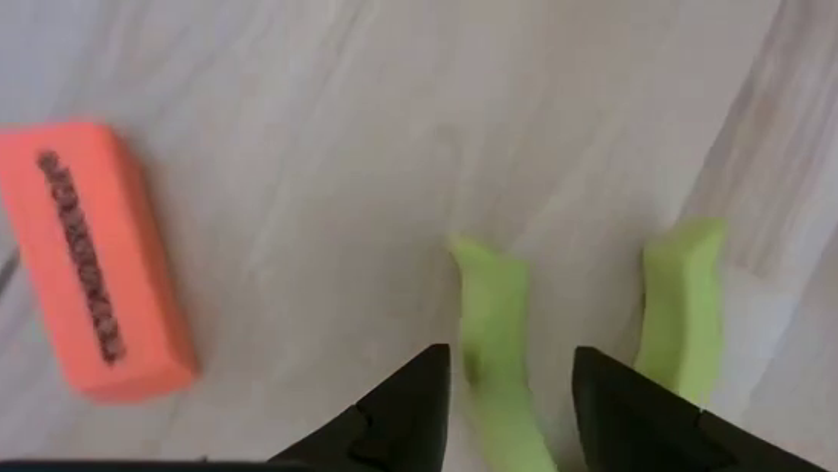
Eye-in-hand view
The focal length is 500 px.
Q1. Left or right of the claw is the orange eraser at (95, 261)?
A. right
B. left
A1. B

